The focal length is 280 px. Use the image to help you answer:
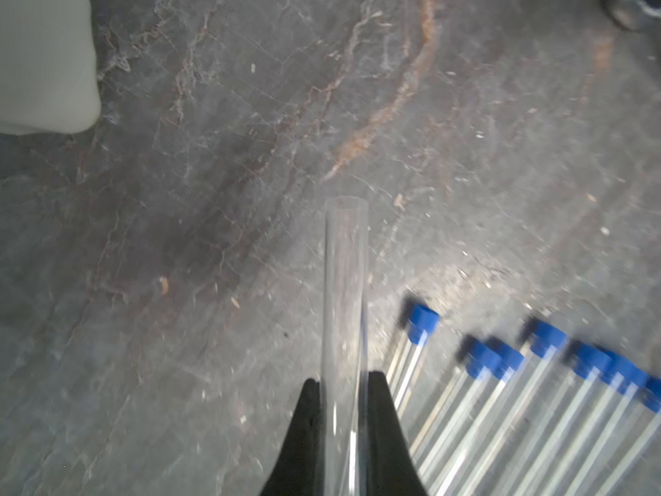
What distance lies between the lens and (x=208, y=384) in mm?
170

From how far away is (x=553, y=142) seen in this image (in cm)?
16.6

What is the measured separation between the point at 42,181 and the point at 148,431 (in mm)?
142

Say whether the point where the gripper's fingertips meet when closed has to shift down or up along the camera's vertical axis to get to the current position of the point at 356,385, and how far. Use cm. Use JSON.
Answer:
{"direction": "down", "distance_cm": 2.3}

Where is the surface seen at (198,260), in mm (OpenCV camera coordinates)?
(-74, 6, 158)

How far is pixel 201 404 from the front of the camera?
0.171 metres

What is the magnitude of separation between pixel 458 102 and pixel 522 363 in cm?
16.7

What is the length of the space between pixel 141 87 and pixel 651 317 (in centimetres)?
35.3

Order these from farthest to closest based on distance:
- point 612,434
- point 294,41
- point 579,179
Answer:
point 612,434 > point 579,179 > point 294,41

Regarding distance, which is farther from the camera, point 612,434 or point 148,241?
point 612,434

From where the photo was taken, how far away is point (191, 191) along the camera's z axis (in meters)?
0.152

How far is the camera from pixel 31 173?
0.144 metres

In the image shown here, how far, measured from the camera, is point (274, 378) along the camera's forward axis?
0.173 metres

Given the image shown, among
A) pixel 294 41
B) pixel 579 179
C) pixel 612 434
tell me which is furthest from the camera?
pixel 612 434

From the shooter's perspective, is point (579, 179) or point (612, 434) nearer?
point (579, 179)

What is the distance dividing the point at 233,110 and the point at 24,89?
0.076m

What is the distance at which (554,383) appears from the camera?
0.630ft

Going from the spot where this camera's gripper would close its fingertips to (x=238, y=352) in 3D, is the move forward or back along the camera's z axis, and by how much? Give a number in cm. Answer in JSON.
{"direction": "forward", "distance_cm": 7.2}

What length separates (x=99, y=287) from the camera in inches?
6.14

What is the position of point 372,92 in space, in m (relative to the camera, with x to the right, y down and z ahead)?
(0.024, -0.081, 0.153)

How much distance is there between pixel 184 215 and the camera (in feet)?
0.505

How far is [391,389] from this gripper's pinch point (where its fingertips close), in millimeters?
99

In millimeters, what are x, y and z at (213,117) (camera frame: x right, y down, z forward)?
(-62, -65, 148)

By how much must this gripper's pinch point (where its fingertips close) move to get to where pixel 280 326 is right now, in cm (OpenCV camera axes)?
(-3.3, -0.4, 7.2)

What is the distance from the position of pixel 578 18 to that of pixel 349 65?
0.142 m

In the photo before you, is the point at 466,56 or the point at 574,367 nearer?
the point at 466,56

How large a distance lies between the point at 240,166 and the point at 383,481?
14.2 centimetres
